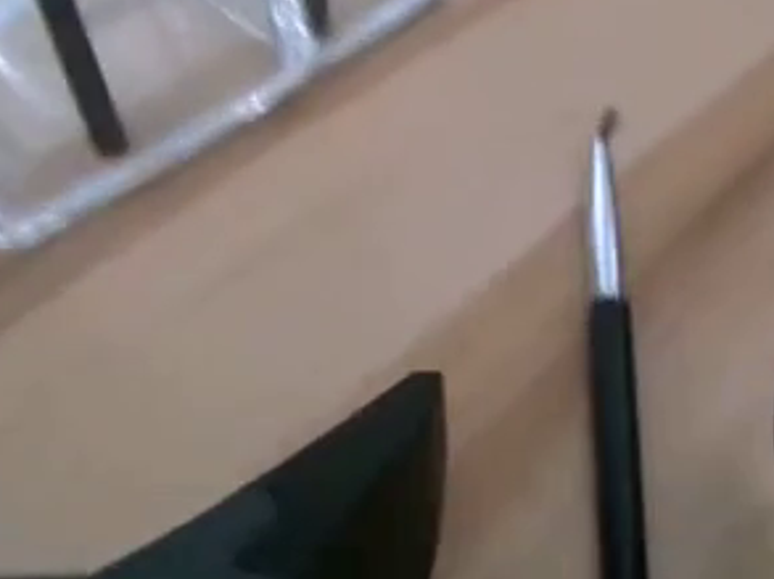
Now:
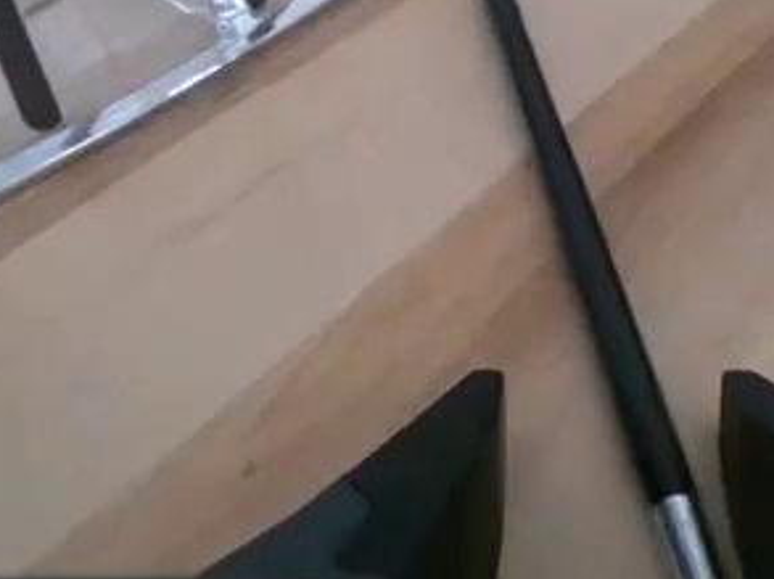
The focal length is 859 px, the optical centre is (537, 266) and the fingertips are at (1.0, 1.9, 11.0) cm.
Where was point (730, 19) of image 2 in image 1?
out of view
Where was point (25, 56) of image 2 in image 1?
[91, 75]
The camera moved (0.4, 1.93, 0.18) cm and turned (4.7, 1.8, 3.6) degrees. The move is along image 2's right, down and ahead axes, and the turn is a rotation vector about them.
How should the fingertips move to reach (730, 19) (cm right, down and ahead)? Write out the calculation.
Match in image 1: out of view, so can't triangulate
Depth ~ 15.7 cm
Right of the camera = (x - centre x) * depth / focal length = (730 - 537) * 15.7 / 859 = 3.5 cm
Down from the camera = (y - centre y) * depth / focal length = (19 - 266) * 15.7 / 859 = -4.5 cm
Offset = (right, down, depth) - fingertips = (3.5, -4.5, 15.7) - (1.0, 1.9, 11.0) = (2.5, -6.4, 4.7) cm
Between the fingers? no
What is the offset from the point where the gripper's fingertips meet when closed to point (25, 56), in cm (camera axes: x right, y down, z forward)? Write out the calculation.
Match in image 1: (91, 75)
Lens distortion: small
Without the rotation = (91, 75) rotated by (-4.7, -1.8, -3.6) degrees = (53, 174)
Shift in y = 174 - 56 = 118 px
Pixels from centre = 174 - 266 = -92 px
Depth = (focal length * move down - pixels from centre * move ahead) / shift = (859 * 1.93 - (-92) * 0.18) / 118 = (1657.87 - (-16.56)) / 118 = 1674.43 / 118 = 14.2 cm
Right of the camera = (x - centre x) * depth / focal length = (25 - 537) * 14.2 / 859 = -8.5 cm
Down from the camera = (y - centre y) * depth / focal length = (56 - 266) * 14.2 / 859 = -3.5 cm
Offset = (right, down, depth) - fingertips = (-8.5, -3.5, 14.2) - (1.0, 1.9, 11.0) = (-9.5, -5.4, 3.2) cm
Between the fingers? no
